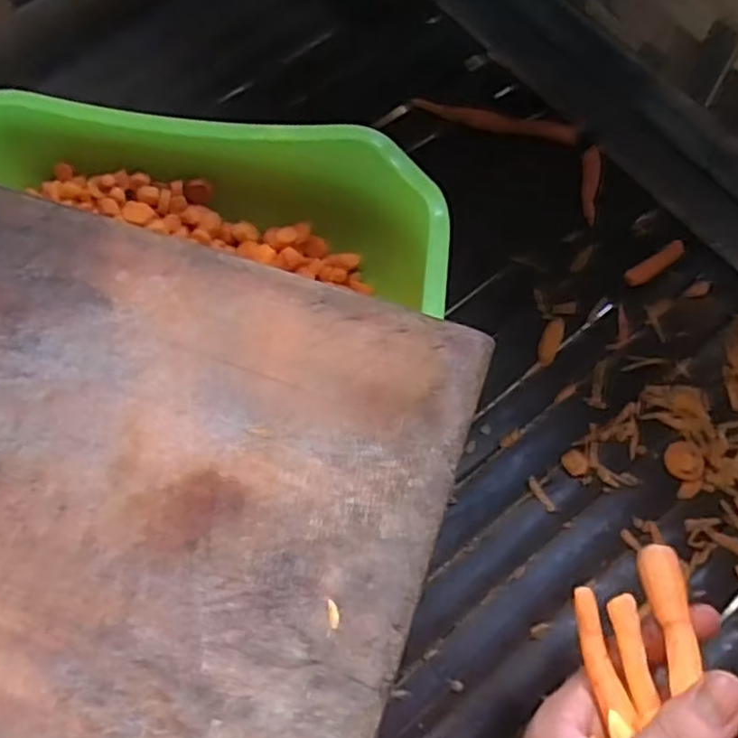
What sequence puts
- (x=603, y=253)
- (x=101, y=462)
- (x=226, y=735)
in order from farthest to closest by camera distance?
(x=603, y=253), (x=101, y=462), (x=226, y=735)

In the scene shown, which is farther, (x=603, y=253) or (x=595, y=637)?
(x=603, y=253)

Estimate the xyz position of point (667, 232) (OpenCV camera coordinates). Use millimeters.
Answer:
(192, -88, 451)

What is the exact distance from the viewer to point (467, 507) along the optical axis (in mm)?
396

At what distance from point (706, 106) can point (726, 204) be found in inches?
2.48

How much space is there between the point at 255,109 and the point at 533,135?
208 mm

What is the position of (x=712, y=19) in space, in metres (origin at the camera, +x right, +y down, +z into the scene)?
(0.184, -0.188, 0.376)

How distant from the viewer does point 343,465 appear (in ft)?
0.913

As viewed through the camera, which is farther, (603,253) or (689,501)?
(603,253)

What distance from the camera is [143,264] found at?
0.308 metres

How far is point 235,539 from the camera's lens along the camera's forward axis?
0.265m

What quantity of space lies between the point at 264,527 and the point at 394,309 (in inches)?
4.13

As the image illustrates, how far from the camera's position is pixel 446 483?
267mm

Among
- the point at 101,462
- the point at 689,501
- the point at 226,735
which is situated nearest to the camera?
the point at 226,735

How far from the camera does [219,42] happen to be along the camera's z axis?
515 mm

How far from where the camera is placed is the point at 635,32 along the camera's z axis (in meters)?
0.421

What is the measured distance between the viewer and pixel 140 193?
0.383m

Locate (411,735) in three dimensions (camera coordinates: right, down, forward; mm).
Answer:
(21, 182, 348)

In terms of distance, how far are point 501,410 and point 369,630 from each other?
0.197 m

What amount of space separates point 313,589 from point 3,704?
10.9cm

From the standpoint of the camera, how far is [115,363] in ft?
0.967

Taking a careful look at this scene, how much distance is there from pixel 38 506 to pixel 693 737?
24.7cm

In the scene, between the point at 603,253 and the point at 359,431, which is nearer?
the point at 359,431
